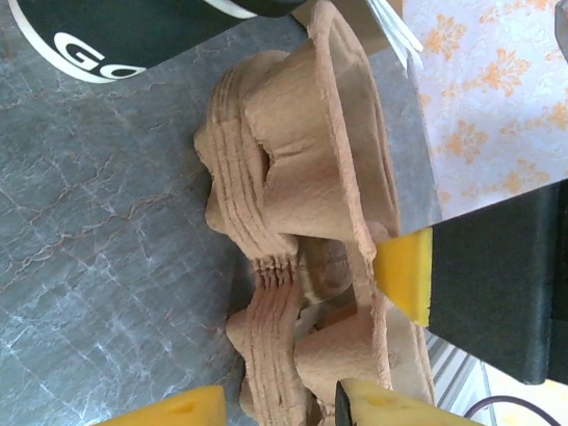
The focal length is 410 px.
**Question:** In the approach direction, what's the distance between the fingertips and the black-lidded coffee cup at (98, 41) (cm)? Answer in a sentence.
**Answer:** The gripper's remaining advance to be level with the black-lidded coffee cup at (98, 41) is 10.7 cm.

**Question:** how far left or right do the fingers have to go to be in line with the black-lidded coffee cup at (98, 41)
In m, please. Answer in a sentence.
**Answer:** Measured left/right from the fingertips, the black-lidded coffee cup at (98, 41) sits 0.073 m to the left.

